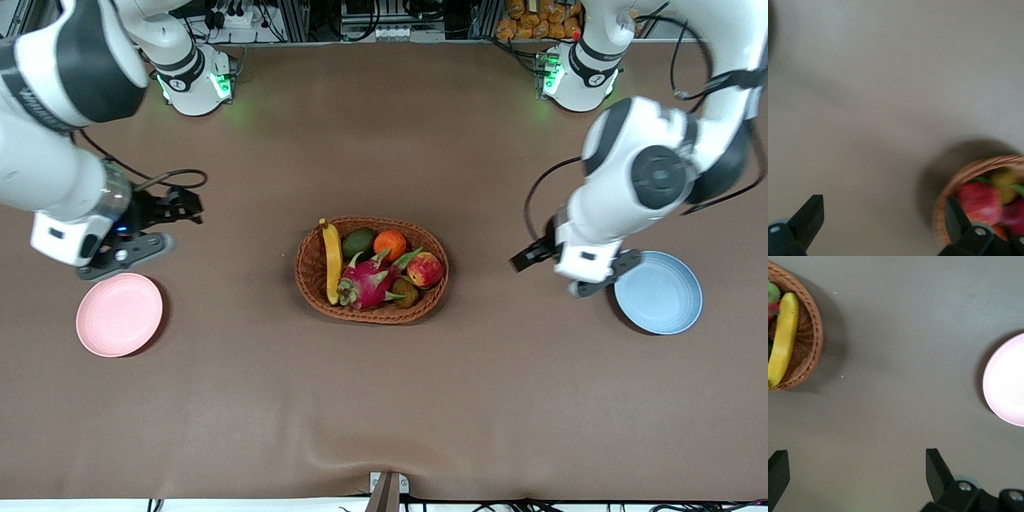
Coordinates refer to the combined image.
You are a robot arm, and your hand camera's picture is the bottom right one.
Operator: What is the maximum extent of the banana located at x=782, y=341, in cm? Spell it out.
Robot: nineteen centimetres
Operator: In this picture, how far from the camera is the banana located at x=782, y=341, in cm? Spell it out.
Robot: forty-six centimetres
